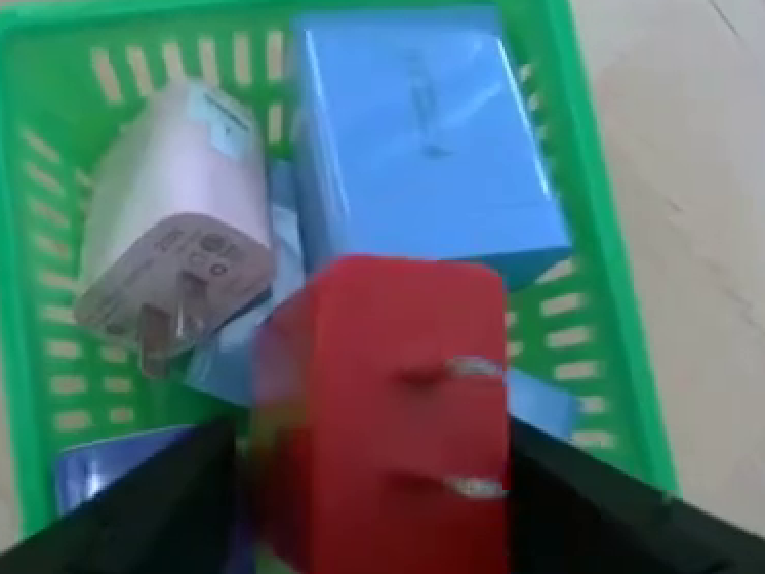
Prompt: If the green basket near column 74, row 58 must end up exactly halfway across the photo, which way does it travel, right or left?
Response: right

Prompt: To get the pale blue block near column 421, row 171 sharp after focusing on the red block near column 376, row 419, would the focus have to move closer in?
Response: no

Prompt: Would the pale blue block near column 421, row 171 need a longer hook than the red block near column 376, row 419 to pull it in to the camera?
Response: yes

